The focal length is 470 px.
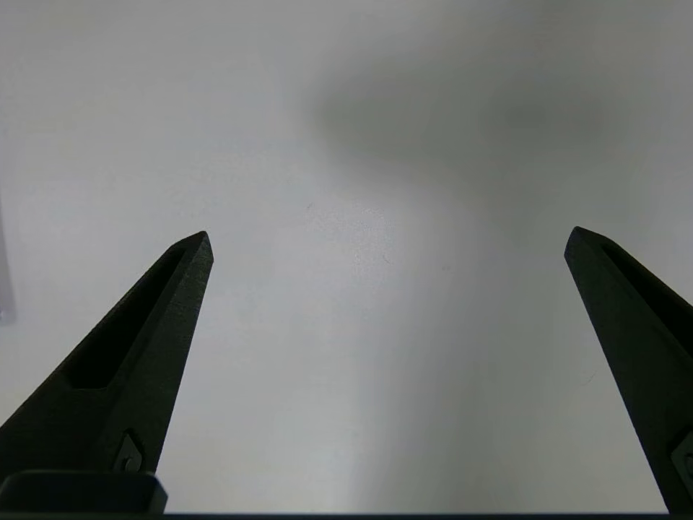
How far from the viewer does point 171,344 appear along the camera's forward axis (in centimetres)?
9.7

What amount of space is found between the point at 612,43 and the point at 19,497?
0.235 metres

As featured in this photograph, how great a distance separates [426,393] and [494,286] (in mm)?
67

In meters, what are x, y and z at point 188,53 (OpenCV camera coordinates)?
(-0.070, -0.092, 0.210)

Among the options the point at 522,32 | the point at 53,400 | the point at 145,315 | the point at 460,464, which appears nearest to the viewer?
the point at 53,400

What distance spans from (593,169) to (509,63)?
0.197 ft

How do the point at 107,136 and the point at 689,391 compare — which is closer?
the point at 689,391

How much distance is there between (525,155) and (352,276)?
97 mm

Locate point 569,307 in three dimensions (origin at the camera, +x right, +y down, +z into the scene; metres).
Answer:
(0.109, 0.023, 0.226)

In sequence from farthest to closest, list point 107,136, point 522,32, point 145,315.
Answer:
point 107,136, point 522,32, point 145,315

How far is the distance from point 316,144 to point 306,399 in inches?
5.27

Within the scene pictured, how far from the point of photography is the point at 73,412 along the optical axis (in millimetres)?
72

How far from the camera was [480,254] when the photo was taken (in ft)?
0.732

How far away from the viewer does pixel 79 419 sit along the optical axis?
71 millimetres

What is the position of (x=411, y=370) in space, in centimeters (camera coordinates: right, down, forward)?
(3.4, 5.7, 24.4)

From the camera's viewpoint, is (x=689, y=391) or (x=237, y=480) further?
(x=237, y=480)

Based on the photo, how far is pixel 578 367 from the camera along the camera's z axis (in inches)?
9.22

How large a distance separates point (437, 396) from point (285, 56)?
0.595 ft

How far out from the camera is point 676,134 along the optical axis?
20.0cm

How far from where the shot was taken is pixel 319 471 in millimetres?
267

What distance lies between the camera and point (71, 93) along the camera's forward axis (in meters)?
0.221

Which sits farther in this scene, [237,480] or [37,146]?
[237,480]

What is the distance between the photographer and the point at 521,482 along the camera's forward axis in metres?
0.256
